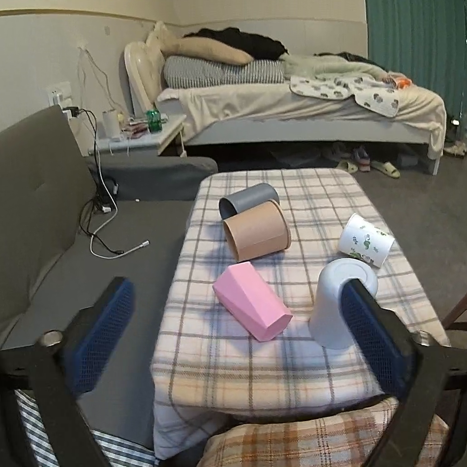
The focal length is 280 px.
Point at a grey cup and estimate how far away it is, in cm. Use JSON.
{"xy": [248, 199], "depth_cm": 50.6}
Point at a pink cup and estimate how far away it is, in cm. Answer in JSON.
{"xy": [252, 300], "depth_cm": 32.2}
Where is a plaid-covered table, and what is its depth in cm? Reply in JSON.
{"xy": [292, 366], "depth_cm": 29.1}
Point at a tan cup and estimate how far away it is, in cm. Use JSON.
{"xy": [257, 230], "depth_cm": 42.6}
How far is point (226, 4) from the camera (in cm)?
253.8
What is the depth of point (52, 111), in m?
0.85
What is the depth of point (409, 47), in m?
2.54
